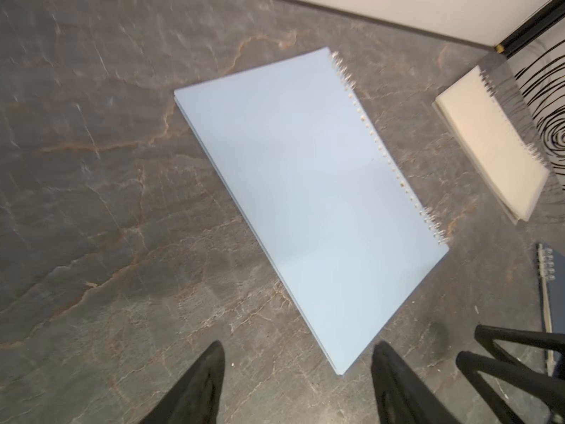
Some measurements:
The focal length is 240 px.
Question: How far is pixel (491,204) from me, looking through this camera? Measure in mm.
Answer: It's 320 millimetres away.

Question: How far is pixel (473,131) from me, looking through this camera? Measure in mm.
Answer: It's 340 millimetres away.

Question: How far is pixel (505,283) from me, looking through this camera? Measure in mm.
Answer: It's 288 millimetres away.

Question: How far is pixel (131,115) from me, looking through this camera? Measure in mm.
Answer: It's 199 millimetres away.

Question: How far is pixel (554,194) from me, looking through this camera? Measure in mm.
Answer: It's 387 millimetres away.

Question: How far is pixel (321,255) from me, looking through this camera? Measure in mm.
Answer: It's 217 millimetres away.

